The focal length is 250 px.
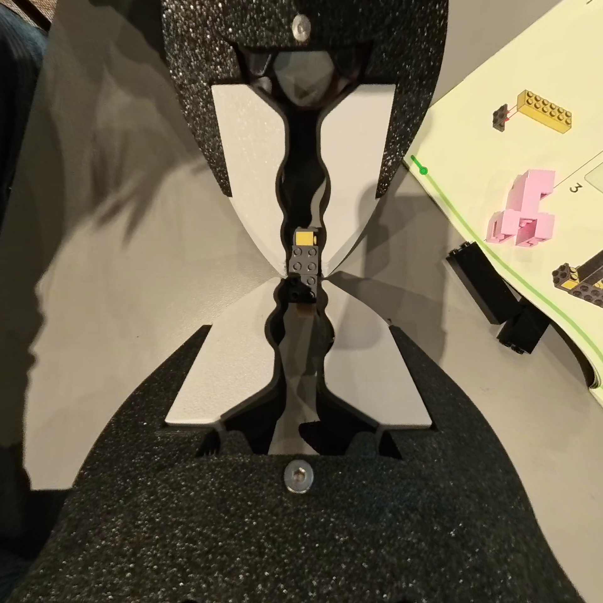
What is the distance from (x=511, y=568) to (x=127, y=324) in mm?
199

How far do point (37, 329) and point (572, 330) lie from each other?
1.069 ft

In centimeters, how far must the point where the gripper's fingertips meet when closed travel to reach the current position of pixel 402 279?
6.4

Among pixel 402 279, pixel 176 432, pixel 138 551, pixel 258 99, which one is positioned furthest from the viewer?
pixel 402 279

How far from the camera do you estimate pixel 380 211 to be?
0.159 meters

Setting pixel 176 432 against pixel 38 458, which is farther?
pixel 38 458

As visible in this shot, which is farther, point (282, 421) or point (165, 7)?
point (282, 421)

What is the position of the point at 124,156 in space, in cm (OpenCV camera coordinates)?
(-11.8, -9.7, 16.9)

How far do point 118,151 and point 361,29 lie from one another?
168mm

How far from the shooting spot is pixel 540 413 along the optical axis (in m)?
0.152

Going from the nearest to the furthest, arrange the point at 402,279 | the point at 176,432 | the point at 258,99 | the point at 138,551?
the point at 138,551
the point at 176,432
the point at 258,99
the point at 402,279

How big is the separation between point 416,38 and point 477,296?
125 mm

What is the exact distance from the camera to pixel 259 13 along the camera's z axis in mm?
78

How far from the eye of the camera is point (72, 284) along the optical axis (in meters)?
0.171

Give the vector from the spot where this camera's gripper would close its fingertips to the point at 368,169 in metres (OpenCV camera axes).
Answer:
(0.028, -0.047, -0.036)

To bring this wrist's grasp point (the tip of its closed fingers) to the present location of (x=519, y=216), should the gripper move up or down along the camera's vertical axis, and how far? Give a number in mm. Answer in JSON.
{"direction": "up", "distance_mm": 36}

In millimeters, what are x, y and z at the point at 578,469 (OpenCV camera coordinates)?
(164, 100, 150)

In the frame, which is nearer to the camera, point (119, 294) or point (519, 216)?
point (519, 216)

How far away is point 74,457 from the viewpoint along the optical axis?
0.557 feet

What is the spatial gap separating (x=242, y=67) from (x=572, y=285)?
19.3 centimetres

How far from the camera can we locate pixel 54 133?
6.77 inches

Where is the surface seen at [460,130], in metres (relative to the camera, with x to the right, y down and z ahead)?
(0.097, -0.105, 0.155)

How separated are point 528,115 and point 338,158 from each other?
0.459 feet

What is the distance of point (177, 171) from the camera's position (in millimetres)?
167

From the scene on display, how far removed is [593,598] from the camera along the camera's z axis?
0.149 m

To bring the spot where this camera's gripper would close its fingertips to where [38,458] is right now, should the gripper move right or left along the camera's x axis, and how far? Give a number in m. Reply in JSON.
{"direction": "left", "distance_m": 0.178}

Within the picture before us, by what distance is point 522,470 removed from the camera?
15.2 centimetres
